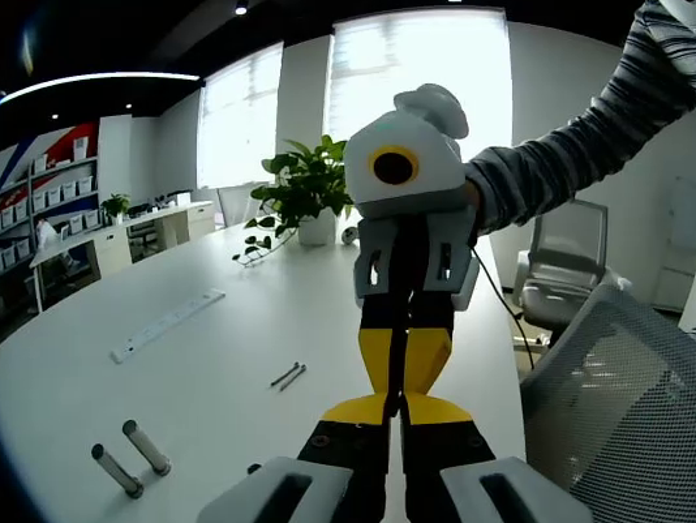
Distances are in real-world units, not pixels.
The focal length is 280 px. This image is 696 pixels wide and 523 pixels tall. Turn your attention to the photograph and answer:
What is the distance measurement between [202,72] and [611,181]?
551.7 cm

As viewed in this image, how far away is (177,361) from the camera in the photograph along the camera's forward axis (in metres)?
0.347

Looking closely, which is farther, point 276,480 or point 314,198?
point 314,198

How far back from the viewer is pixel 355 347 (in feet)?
1.280

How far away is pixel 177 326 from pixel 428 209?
48.7 cm

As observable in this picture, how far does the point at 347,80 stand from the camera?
2396mm

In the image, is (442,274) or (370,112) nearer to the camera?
(442,274)

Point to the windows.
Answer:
(383, 60)

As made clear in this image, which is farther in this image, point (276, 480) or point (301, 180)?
point (301, 180)

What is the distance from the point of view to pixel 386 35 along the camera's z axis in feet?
6.843

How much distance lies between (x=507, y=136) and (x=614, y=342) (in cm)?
235.1

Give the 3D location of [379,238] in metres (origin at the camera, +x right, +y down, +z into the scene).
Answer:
(0.022, -0.016, 0.189)

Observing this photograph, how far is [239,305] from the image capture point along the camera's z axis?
0.522 metres

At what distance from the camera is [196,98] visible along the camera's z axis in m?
3.527

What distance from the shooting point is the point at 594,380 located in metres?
0.196

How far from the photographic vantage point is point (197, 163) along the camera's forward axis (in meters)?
3.773

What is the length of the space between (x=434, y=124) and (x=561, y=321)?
1.142m

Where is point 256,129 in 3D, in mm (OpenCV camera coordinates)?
(-1233, -1683, 3145)
